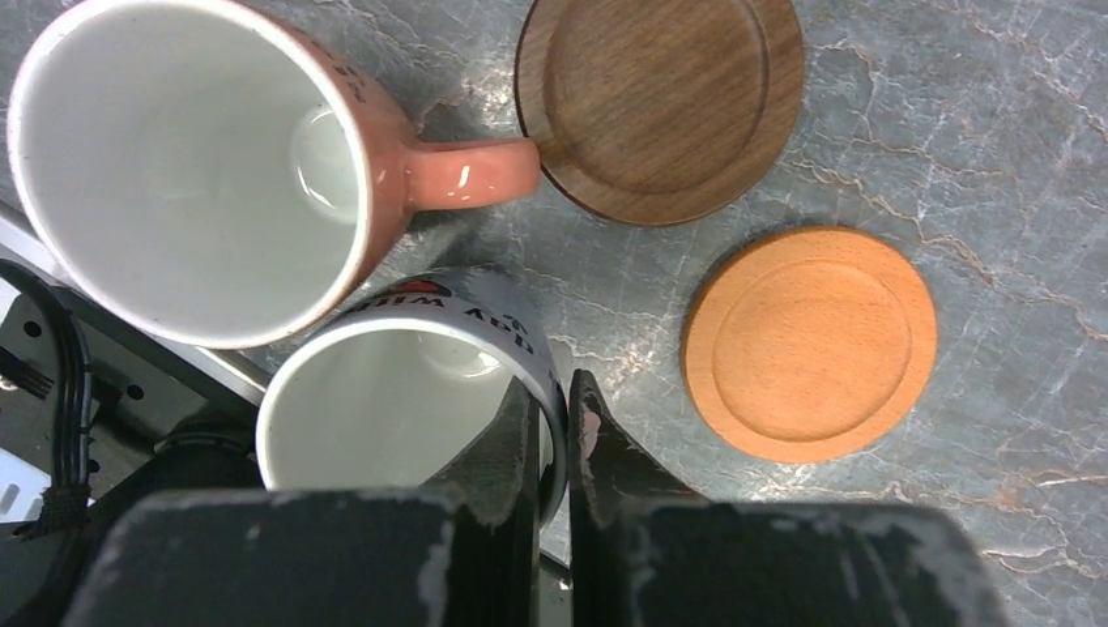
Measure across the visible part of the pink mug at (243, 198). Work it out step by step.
Physical span ≈ 6.6 cm
Opposite edges: (175, 341), (317, 44)
Apparent span = √((317 - 175)² + (341 - 44)²) = 329 px
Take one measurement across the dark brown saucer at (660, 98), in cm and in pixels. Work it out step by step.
Physical span ≈ 8.8 cm
Opposite edges: (518, 113), (797, 113)
Apparent span = 797 - 518 = 279 px
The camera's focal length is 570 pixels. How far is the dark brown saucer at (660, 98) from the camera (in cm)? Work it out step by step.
Depth = focal length × physical span / apparent span = 570 × 8.8 / 279 = 18.0 cm
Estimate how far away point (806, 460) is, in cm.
21.4
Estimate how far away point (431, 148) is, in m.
0.12
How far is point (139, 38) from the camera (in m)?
0.10
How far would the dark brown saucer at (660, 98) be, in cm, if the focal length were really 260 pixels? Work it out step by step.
Depth = focal length × physical span / apparent span = 260 × 8.8 / 279 = 8.2 cm
